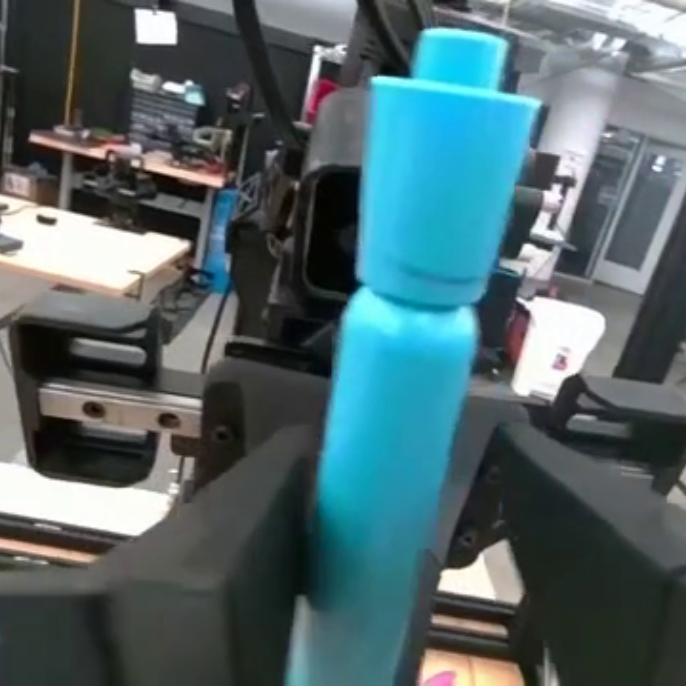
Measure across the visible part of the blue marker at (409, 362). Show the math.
Actual span ≈ 1.7 cm
Edges: (337, 352), (470, 371)
Span in the image = √((470 − 337)² + (371 − 352)²) = 134 px
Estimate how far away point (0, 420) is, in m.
2.333
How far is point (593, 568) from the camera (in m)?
0.073
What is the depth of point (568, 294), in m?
4.884
